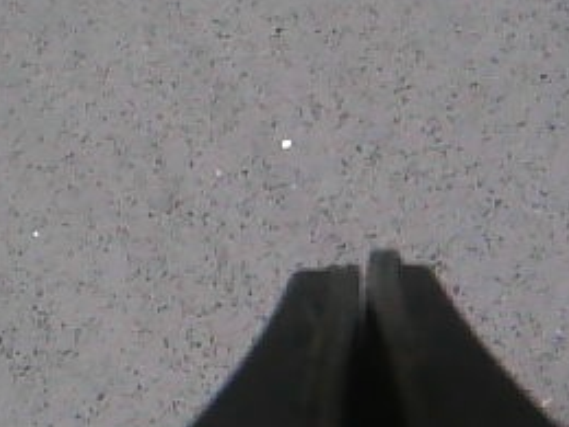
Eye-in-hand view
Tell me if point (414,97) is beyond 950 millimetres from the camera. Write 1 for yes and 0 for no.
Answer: 0
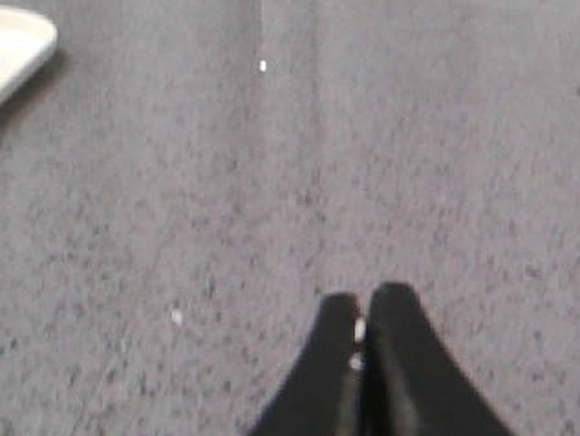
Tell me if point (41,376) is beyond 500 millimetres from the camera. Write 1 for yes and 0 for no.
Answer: 0
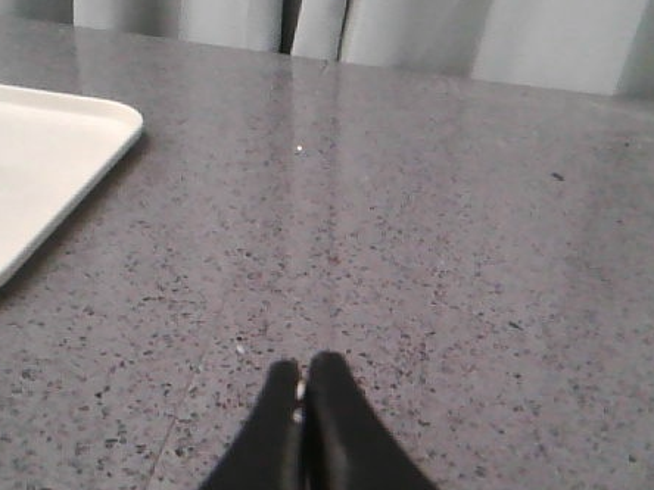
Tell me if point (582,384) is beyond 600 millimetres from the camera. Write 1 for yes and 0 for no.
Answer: 0
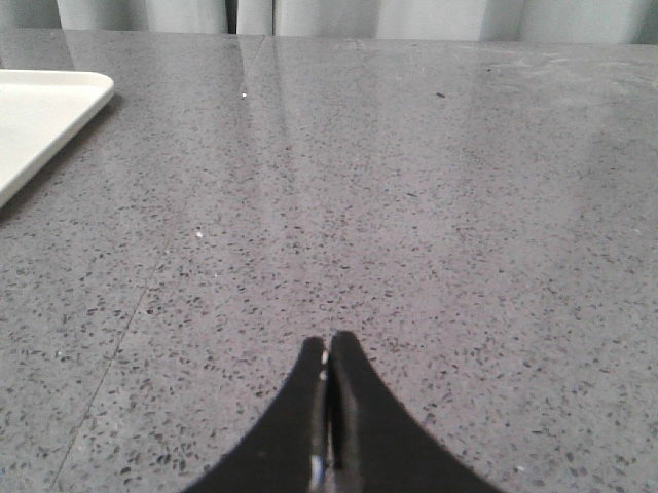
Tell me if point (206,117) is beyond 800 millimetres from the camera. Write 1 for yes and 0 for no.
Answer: 0
